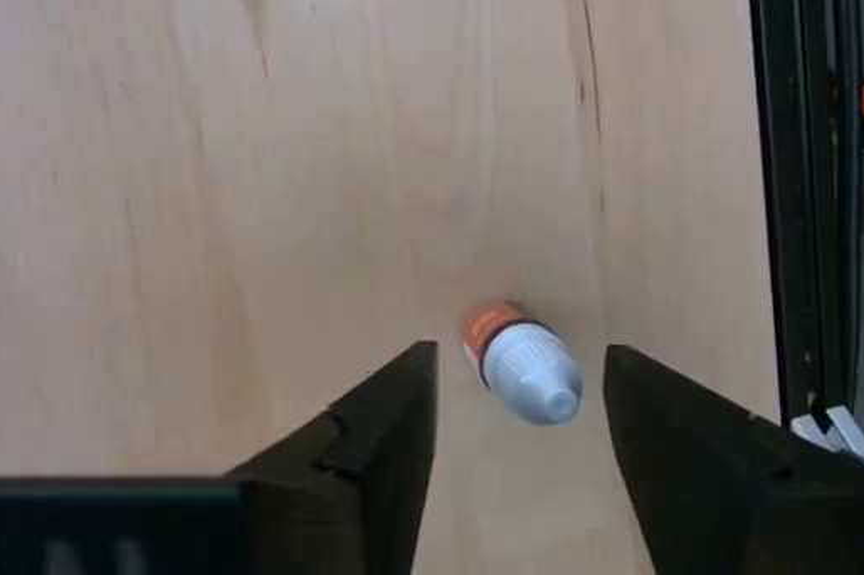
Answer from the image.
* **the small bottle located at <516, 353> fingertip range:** 0.006 metres.
